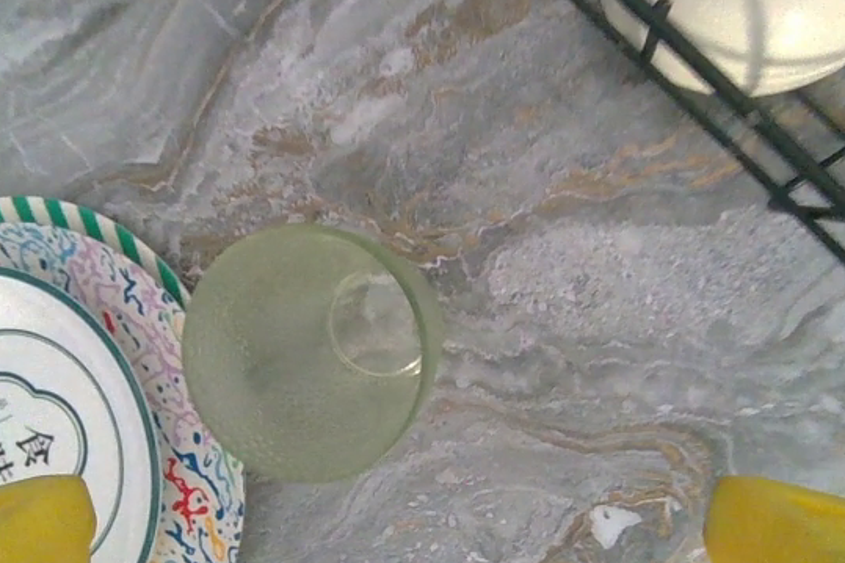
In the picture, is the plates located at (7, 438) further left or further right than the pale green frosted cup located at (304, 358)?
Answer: left
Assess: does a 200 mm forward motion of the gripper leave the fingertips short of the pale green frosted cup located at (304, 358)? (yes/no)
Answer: no
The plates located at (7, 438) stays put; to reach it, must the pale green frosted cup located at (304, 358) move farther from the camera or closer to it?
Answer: farther
